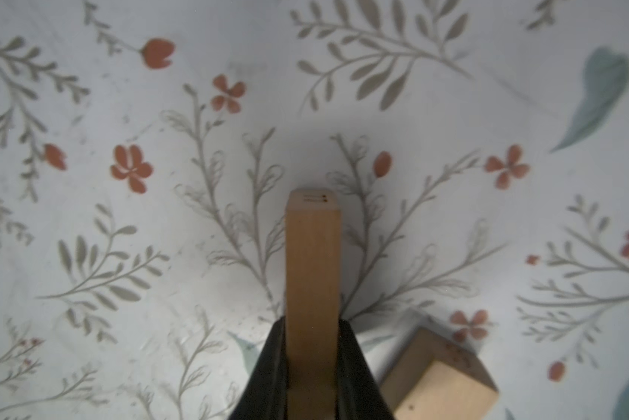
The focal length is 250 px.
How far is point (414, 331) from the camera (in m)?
0.096
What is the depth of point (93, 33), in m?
0.085
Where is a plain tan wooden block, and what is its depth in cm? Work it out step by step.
Pixel: (314, 358)
Edge pixels: (285, 304), (338, 304)
Size in pixels = 338 − 285 = 53 px
True size ≈ 1.5 cm
Distance = focal length × true size ÷ size in pixels = 250 × 1.5 ÷ 53 = 7.1 cm
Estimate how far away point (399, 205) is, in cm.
8.6
